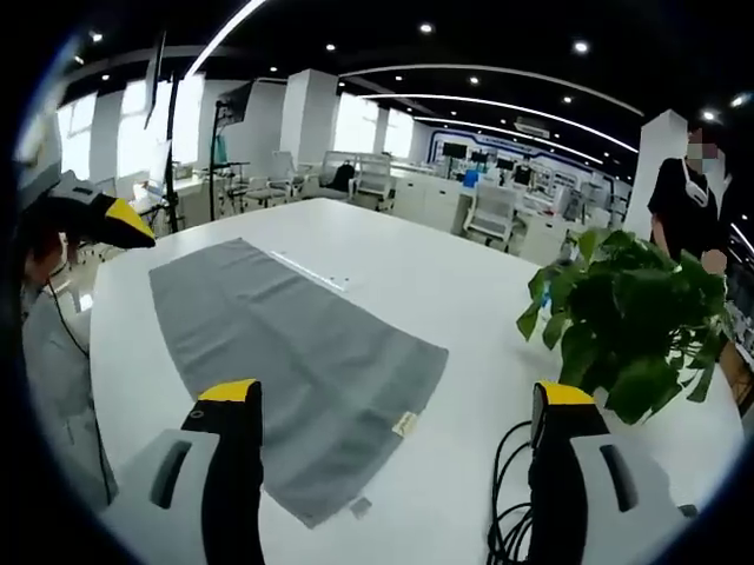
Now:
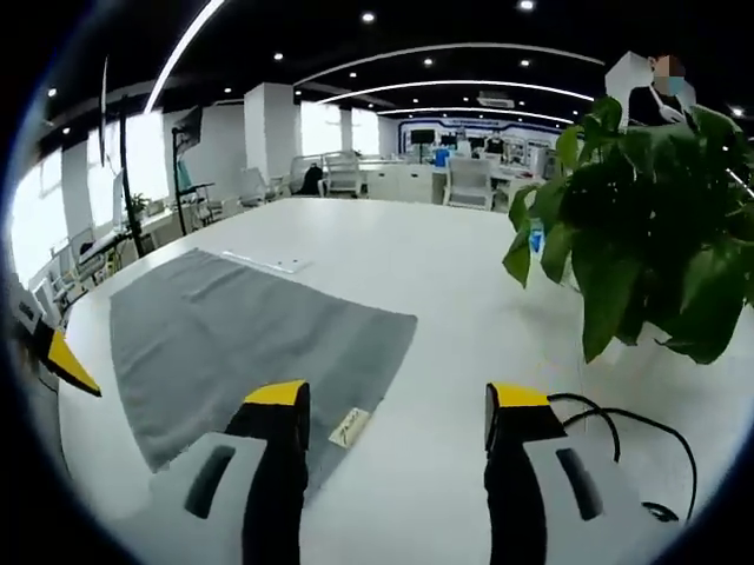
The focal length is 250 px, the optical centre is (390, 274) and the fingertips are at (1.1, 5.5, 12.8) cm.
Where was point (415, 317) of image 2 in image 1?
[447, 350]
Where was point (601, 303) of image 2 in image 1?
[573, 370]
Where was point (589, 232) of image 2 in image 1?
[581, 325]
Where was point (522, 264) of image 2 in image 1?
[530, 325]
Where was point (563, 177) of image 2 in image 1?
[577, 264]
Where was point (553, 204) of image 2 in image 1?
[563, 292]
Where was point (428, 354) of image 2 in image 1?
[455, 380]
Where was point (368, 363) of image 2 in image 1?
[414, 380]
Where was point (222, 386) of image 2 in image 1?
[302, 387]
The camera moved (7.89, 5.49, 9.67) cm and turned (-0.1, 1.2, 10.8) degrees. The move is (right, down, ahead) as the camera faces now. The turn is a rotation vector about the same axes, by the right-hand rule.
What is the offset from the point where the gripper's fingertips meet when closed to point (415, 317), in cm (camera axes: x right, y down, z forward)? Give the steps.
In image 1: (447, 350)
Lens distortion: too large to triangulate
Estimated depth: about 30.7 cm
Right of the camera = (x - centre x) * depth / focal length = (415 - 390) * 30.7 / 250 = 3.1 cm
Down from the camera = (y - centre y) * depth / focal length = (317 - 274) * 30.7 / 250 = 5.3 cm
Offset = (right, down, depth) - fingertips = (3.1, 5.3, 30.7) - (1.1, 5.5, 12.8) = (2.0, -0.2, 17.9) cm
Is that point where the fingertips would close? no
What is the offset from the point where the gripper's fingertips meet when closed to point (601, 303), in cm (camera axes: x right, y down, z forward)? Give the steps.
In image 1: (573, 370)
Lens distortion: too large to triangulate
Estimated depth: about 13.4 cm
Right of the camera: about 15.5 cm
Down from the camera: about 2.1 cm
Offset = (right, down, depth) - fingertips = (15.5, 2.1, 13.4) - (1.1, 5.5, 12.8) = (14.4, -3.4, 0.6) cm
Is that point where the fingertips would close? no
